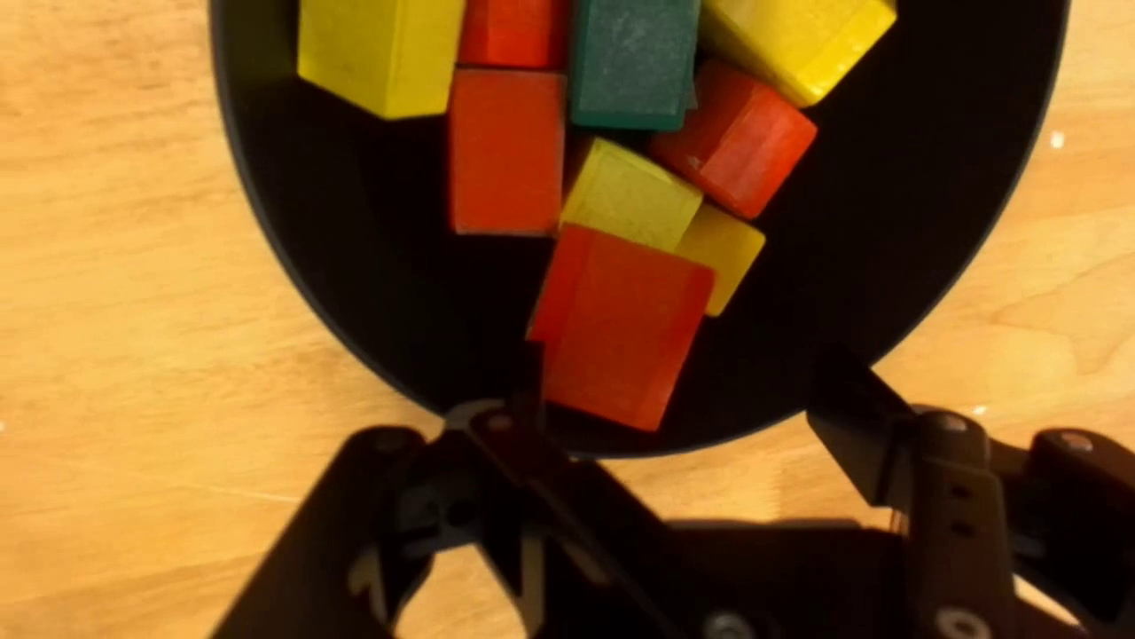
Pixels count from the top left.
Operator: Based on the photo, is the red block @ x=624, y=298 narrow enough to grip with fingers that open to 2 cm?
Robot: No
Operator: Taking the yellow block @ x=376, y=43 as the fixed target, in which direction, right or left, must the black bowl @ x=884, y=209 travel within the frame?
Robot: Left
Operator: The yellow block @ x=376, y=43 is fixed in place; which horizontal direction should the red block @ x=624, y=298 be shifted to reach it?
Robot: Left
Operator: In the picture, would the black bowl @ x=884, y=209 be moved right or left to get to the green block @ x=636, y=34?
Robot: Left
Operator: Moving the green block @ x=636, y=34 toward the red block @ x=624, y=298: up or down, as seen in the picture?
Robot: Down
